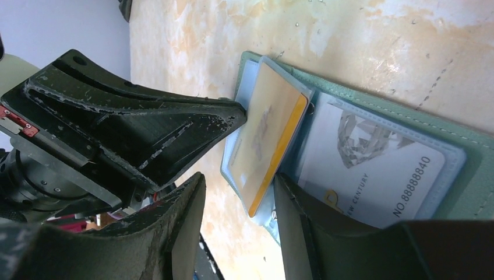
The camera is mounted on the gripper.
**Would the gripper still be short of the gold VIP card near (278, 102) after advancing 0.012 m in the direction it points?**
Yes.

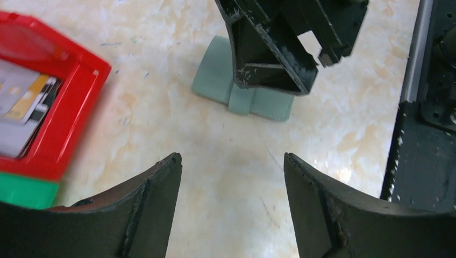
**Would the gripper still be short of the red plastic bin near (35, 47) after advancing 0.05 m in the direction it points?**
Yes.

